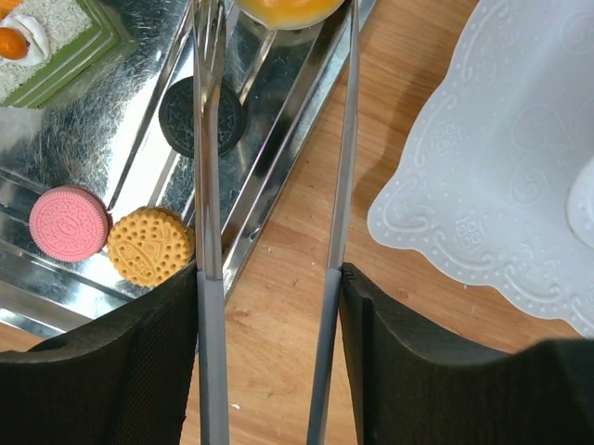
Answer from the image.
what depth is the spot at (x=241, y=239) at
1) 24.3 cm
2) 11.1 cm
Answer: 1
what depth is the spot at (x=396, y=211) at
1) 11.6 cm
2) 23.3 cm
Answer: 2
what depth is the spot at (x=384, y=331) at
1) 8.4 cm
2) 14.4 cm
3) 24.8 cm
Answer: 1
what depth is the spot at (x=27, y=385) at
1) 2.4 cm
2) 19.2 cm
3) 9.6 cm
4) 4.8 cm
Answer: 4
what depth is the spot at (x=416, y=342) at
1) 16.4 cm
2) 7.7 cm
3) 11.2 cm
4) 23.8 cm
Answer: 2
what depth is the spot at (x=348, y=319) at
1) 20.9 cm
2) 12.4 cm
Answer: 2
